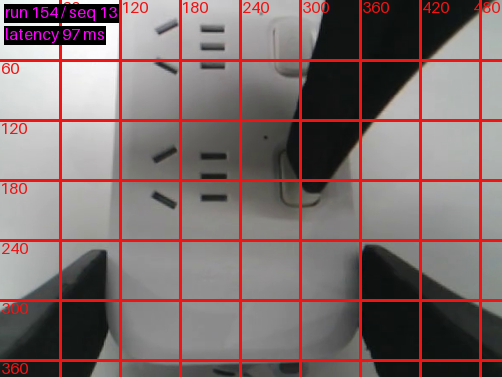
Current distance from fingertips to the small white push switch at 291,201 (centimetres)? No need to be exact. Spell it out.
Three centimetres.

